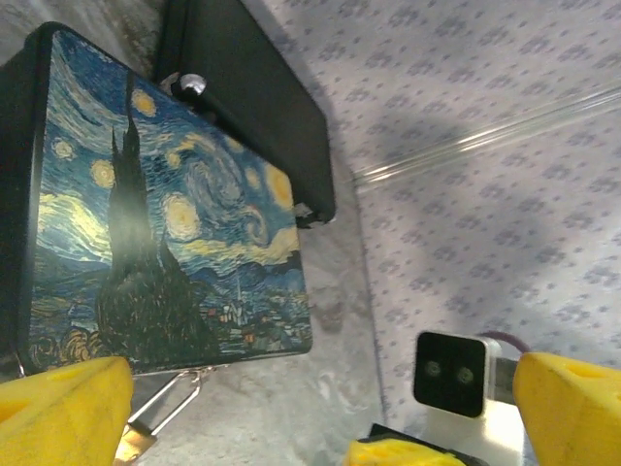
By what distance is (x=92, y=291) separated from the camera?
172mm

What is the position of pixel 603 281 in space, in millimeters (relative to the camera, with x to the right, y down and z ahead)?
(525, 86, 686)

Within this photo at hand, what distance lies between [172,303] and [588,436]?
0.633 ft

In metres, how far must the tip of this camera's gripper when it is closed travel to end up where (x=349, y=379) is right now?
0.55

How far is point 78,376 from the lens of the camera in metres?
0.08

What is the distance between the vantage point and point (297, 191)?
474 millimetres

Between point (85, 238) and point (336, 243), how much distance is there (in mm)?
551

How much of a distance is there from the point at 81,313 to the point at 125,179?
0.250 feet

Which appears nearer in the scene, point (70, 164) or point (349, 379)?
point (70, 164)

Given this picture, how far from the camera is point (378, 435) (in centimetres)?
19.2

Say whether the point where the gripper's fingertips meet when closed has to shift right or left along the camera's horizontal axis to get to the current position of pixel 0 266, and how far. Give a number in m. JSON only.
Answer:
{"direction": "left", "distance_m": 0.129}

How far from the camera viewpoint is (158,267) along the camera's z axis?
0.21 metres

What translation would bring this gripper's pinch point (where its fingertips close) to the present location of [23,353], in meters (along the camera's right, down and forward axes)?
(-0.110, 0.010, 0.048)

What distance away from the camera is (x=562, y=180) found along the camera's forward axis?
0.78 metres

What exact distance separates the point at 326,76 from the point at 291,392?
55.5cm

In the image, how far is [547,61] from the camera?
0.72 m

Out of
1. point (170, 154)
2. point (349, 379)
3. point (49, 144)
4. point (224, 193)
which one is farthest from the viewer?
point (349, 379)

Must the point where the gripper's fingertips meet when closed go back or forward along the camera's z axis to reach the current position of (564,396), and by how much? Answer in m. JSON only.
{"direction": "back", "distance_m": 0.017}

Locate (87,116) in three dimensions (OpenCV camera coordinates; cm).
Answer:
(-11.7, -6.1, 19.4)

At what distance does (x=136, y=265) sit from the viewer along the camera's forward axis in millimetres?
197

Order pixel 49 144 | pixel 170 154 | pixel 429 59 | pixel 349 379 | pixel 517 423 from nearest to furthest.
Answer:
1. pixel 49 144
2. pixel 517 423
3. pixel 170 154
4. pixel 349 379
5. pixel 429 59

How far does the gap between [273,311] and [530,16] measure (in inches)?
26.45

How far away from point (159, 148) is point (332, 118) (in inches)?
24.68

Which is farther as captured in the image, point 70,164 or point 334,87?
point 334,87

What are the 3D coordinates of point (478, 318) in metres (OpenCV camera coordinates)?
(0.327, 0.171, 0.758)

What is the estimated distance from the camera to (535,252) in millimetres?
756

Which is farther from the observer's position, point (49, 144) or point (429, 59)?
point (429, 59)
